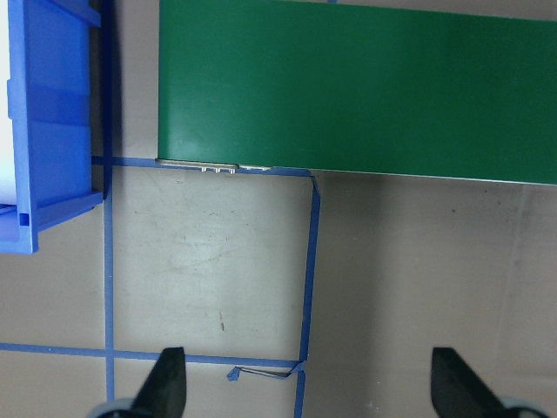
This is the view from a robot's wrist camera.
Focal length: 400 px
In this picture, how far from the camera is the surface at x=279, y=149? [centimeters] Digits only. 38.6
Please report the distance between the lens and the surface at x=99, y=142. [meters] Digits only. 0.454
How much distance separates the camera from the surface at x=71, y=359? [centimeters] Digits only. 50.2
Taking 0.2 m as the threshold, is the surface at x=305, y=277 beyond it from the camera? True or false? True.
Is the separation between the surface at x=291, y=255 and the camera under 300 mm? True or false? False.
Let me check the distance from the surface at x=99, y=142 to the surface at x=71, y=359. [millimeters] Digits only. 272
